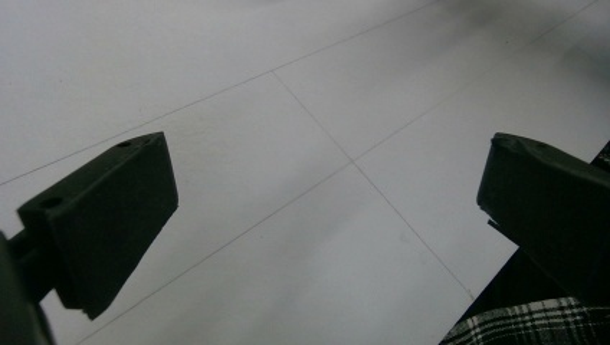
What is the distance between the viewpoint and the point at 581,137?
26.1 cm

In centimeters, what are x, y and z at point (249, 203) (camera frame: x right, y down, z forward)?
(-3.2, 1.8, 18.2)

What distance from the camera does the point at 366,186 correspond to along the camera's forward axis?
20.2 centimetres

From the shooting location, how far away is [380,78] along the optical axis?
25.1 cm

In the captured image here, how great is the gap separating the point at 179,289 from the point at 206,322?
21 mm

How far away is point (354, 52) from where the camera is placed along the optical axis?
260mm

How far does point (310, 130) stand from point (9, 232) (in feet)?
0.562

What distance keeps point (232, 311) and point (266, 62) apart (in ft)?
0.569

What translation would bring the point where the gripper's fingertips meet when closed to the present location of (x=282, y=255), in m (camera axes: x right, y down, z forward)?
(-0.017, 0.050, 0.063)

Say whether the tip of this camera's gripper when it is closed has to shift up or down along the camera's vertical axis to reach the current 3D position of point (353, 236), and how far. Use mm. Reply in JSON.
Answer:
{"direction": "down", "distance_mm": 42}

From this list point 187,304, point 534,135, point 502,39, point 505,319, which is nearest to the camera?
point 187,304

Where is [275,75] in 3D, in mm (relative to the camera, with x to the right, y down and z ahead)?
(-22, -73, 232)

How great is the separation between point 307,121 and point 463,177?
11.7 cm

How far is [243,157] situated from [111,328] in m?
0.109

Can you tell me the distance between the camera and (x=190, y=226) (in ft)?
0.555

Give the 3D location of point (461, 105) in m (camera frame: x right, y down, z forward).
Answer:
(0.127, -0.055, 0.253)

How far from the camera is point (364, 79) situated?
24.7 cm

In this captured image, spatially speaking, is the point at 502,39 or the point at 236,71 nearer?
the point at 236,71

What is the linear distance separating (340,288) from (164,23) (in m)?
0.227

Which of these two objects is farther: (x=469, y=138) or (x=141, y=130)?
(x=469, y=138)

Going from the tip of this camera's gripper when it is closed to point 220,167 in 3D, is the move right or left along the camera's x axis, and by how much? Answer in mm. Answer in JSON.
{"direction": "left", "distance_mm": 56}

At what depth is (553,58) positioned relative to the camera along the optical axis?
12.13 inches

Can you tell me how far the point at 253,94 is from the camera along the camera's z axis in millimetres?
220

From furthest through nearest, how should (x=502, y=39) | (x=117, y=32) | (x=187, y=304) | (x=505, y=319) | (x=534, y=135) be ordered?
1. (x=502, y=39)
2. (x=534, y=135)
3. (x=117, y=32)
4. (x=505, y=319)
5. (x=187, y=304)

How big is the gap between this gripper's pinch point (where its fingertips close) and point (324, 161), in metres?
0.097

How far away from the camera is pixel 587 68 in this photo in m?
0.311

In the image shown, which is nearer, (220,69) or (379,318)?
(379,318)
